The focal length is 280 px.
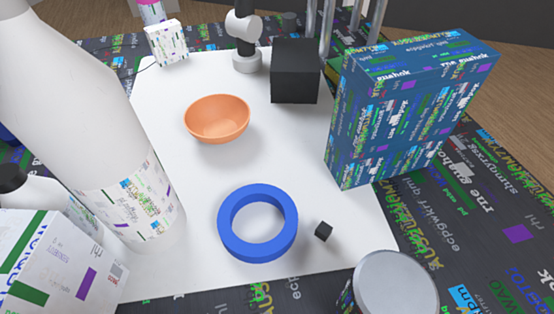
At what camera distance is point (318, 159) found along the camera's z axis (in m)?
0.485

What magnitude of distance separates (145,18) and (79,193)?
2.006 feet

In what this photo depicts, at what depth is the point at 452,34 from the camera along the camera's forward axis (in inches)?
13.71

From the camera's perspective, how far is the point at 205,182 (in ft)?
1.494

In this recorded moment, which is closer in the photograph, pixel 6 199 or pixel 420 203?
pixel 6 199

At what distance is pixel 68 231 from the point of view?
260 millimetres

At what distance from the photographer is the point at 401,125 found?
14.20 inches

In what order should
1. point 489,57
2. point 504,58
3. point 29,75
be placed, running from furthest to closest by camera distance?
point 504,58 > point 489,57 > point 29,75

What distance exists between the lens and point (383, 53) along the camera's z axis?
321mm

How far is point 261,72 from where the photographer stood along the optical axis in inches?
25.67

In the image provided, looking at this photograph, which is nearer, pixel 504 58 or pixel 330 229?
pixel 330 229

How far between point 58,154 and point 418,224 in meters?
0.430

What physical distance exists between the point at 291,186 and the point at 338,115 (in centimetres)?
13.5

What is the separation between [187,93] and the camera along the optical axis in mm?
603

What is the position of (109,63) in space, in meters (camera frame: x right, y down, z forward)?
(-0.404, -0.224, 0.684)

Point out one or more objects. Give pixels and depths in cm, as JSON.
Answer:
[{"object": "cube", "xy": [323, 231], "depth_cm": 38.1}, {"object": "cylinder", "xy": [289, 22], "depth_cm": 75.4}, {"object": "box", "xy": [402, 103], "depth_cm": 32.8}]

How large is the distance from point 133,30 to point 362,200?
2.727 m

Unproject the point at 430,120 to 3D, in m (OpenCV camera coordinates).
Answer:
(0.202, -0.048, 0.373)
